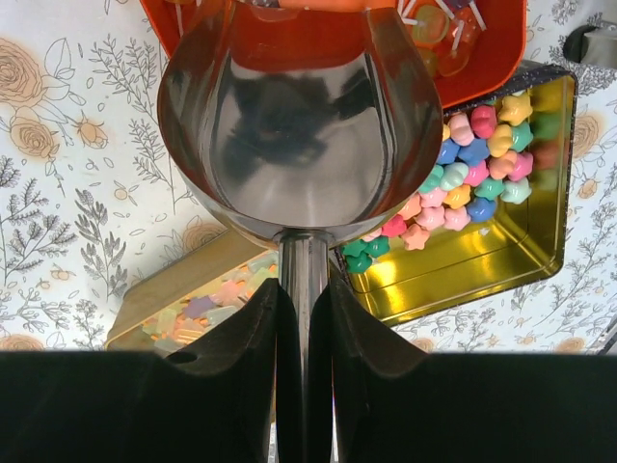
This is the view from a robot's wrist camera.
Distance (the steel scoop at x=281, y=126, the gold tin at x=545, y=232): 25.1 cm
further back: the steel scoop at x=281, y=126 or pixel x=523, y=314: Pixel x=523, y=314
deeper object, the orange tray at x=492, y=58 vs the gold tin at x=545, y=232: The gold tin
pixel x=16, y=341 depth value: 35.5 cm
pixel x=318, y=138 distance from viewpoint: 15.9 cm
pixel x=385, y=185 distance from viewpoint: 14.8 cm
